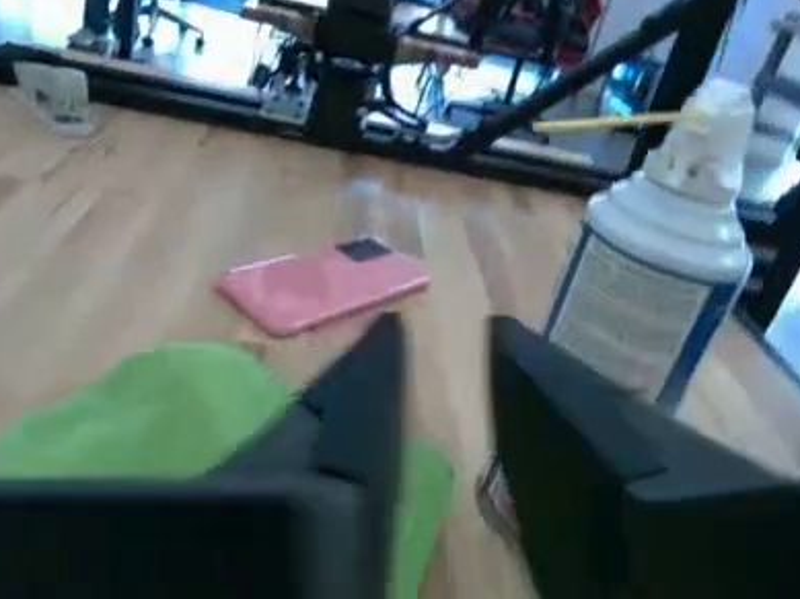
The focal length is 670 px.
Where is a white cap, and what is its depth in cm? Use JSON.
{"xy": [694, 165], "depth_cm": 24.3}
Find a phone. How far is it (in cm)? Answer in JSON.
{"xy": [295, 291], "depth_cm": 44.6}
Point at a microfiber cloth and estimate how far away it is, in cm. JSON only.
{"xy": [175, 406], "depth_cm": 27.9}
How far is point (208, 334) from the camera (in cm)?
39.3
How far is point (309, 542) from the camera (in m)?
0.035
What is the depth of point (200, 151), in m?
0.631
